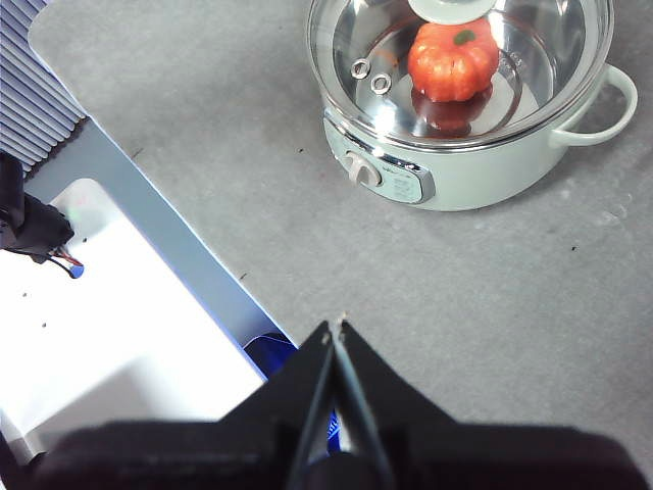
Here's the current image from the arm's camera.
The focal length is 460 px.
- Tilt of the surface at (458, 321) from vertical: 90°
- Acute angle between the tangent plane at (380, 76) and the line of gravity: 50°
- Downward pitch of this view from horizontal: 69°
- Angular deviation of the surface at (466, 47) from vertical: 73°
